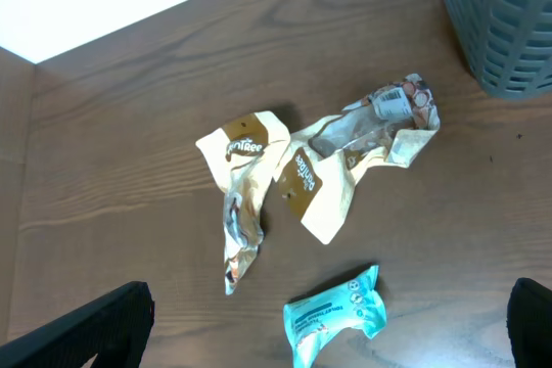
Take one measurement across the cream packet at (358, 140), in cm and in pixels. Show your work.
Real size ~ 22.1 cm
Endpoints: (290, 207), (422, 80)
Size in pixels = sqrt((422 - 290)**2 + (207 - 80)**2) = 183 px
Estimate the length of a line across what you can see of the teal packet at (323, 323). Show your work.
Real size ~ 11.1 cm
Endpoints: (288, 339), (380, 298)
Size in pixels = sqrt((380 - 288)**2 + (339 - 298)**2) = 101 px
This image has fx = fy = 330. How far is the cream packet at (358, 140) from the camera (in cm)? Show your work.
Depth = focal length * real size / size in pixels = 330 * 22.1 / 183 = 39.9 cm
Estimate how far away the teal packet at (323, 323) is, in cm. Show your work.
Depth = focal length * real size / size in pixels = 330 * 11.1 / 101 = 36.3 cm
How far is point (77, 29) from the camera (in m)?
0.617
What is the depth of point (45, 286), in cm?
54.4
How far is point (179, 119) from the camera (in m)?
0.527
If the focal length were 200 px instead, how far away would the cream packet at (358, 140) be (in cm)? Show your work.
Depth = focal length * real size / size in pixels = 200 * 22.1 / 183 = 24.2 cm
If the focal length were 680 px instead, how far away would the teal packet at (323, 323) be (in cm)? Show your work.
Depth = focal length * real size / size in pixels = 680 * 11.1 / 101 = 74.7 cm
